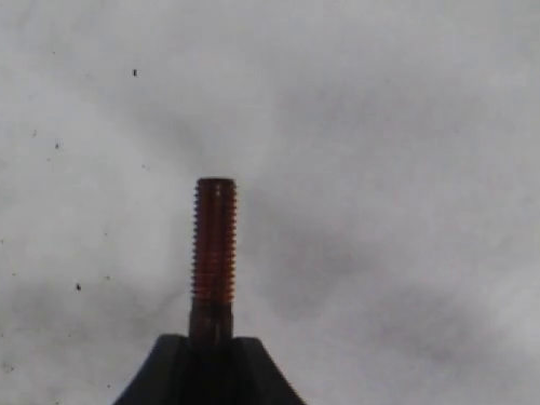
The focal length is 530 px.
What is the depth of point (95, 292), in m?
0.17
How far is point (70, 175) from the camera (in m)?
0.17
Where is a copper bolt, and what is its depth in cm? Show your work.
Pixel: (215, 202)
Edge pixels: (210, 345), (218, 179)
Apparent size = sqrt((218 - 210)**2 + (345 - 179)**2) = 166 px
Physical size ~ 3.4 cm
Depth = focal length * physical size / apparent size = 530 * 3.4 / 166 = 10.9 cm
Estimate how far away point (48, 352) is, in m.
0.18
